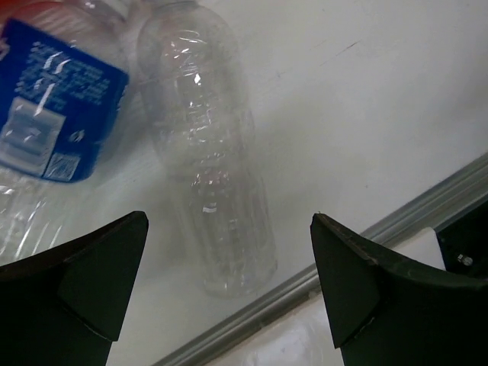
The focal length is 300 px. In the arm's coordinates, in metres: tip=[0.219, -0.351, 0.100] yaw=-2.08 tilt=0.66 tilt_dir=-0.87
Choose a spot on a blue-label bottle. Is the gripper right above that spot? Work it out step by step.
Blue-label bottle: at (46, 107)
Going straight down, the gripper lands at: (202, 177)
Gap right in the picture ≈ -0.082 m
Gap up in the picture ≈ 0.054 m
Picture right, in the arm's axes = (cos(yaw), sin(yaw)) = (cos(-2.08), sin(-2.08)) = (-0.487, -0.873)
Picture up, in the arm's axes = (-sin(yaw), cos(yaw)) = (0.873, -0.487)
Move = gap right · picture right + gap up · picture up = -0.082 · (-0.487, -0.873) + 0.054 · (0.873, -0.487) = (0.087, 0.045) m
New position = tip + move = (0.219, -0.351) + (0.087, 0.045) = (0.306, -0.306) m
Distance to move = √(0.087² + 0.045²) = 0.098 m
Lined up (within 0.02 m)? 0.098 ≥ 0.02, so no
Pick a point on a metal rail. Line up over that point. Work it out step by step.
Metal rail: at (296, 290)
Going straight down, the gripper lands at: (202, 177)
Gap right in the picture ≈ 0.086 m
Gap up in the picture ≈ -0.118 m
Picture right, in the arm's axes = (cos(yaw), sin(yaw)) = (cos(-2.08), sin(-2.08)) = (-0.487, -0.873)
Picture up, in the arm's axes = (-sin(yaw), cos(yaw)) = (0.873, -0.487)
Move = gap right · picture right + gap up · picture up = 0.086 · (-0.487, -0.873) + (-0.118) · (0.873, -0.487) = (-0.145, -0.018) m
New position = tip + move = (0.219, -0.351) + (-0.145, -0.018) = (0.074, -0.369) m
Distance to move = √((-0.145)² + (-0.018)²) = 0.146 m
Already lined up (within 0.02 m)? 0.146 ≥ 0.02, so no
